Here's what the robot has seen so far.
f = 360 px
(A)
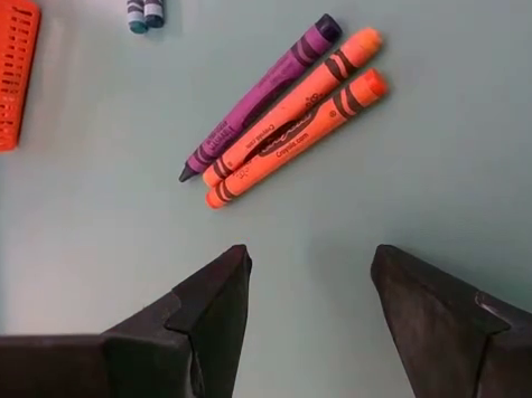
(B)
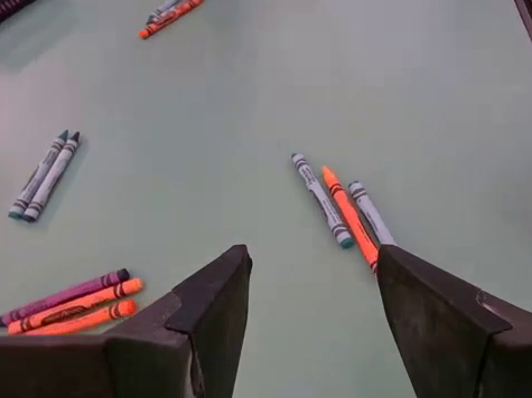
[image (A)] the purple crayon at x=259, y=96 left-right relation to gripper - left
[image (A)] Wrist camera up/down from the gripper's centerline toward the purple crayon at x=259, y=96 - up
